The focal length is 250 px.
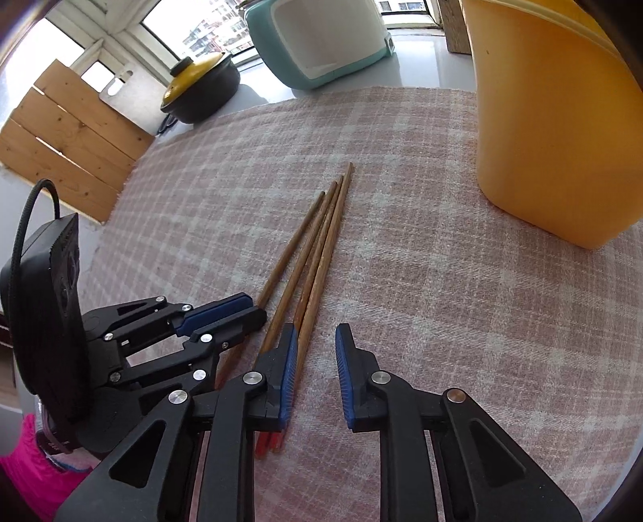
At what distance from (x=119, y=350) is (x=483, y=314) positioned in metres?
0.218

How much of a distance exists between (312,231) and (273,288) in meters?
0.050

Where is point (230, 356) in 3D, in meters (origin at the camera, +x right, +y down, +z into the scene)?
(-0.066, 0.068, 0.173)

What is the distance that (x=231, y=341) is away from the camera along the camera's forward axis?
5.66 inches

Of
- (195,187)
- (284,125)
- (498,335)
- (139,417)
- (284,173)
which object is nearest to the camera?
(139,417)

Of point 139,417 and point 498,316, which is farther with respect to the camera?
point 498,316

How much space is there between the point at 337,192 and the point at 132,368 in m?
0.181

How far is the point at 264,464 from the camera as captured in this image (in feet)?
0.442

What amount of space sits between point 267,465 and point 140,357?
0.202 metres

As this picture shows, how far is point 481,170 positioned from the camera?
12.1 centimetres

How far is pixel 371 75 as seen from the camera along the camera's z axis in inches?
8.81

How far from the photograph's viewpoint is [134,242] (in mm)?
315

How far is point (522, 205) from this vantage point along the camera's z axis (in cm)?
10.6

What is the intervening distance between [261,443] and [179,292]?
166 mm

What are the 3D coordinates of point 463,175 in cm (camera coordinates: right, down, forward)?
(10.4, -6.6, 14.5)

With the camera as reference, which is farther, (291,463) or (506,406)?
(291,463)

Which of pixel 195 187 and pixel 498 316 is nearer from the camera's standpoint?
pixel 498 316

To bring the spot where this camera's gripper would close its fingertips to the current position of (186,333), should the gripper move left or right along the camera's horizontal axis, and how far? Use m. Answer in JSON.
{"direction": "left", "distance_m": 0.086}

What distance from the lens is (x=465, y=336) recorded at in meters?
0.117

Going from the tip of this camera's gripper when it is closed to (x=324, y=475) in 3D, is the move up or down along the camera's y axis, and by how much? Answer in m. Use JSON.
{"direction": "down", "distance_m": 0.098}

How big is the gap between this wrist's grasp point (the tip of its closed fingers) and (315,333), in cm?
2.6

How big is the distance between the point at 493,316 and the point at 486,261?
3.3cm

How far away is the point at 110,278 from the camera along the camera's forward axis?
32.9cm

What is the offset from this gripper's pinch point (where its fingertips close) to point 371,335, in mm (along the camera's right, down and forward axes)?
(31, 4, 11)

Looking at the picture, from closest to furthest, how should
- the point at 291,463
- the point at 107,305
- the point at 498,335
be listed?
the point at 498,335
the point at 291,463
the point at 107,305

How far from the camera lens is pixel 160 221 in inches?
11.47

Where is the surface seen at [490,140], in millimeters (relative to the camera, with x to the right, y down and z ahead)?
(88, -65, 90)
